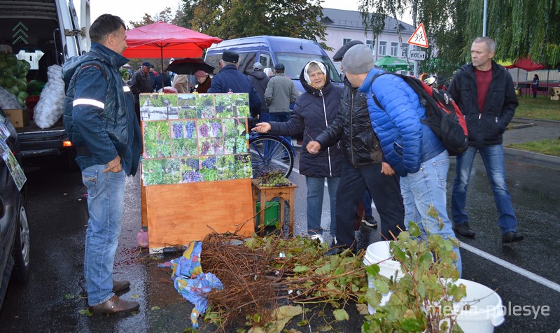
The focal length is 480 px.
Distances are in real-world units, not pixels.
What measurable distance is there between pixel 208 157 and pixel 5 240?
2.12 m

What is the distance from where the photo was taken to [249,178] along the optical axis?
206 inches

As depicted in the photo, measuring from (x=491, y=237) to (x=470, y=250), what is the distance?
589 mm

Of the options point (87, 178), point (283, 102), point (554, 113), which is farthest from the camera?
point (554, 113)

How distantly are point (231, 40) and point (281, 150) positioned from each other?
8800mm

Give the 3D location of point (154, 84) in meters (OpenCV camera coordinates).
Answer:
(-4.31, -2.80, 16.58)

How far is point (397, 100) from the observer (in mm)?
3652

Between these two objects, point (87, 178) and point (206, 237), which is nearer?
point (87, 178)

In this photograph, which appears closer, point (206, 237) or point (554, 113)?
point (206, 237)

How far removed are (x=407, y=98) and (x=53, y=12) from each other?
318 inches

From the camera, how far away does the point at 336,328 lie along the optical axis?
11.7 ft

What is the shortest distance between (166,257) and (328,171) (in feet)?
6.21

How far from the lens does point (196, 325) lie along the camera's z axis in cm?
351

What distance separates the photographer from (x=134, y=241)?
18.1ft

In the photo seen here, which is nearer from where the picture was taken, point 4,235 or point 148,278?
point 4,235

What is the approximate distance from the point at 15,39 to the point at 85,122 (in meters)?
8.93

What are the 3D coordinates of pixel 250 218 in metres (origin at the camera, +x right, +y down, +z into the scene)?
(-0.31, 0.56, 5.16)

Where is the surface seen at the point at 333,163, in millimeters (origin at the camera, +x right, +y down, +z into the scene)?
(563, -33, 5078)

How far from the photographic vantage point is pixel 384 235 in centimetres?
455

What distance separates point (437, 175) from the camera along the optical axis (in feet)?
12.5

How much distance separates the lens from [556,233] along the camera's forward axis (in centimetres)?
570

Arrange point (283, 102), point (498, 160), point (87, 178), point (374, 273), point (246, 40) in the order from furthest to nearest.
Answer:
point (246, 40) → point (283, 102) → point (498, 160) → point (87, 178) → point (374, 273)

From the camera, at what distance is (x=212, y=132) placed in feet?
16.7
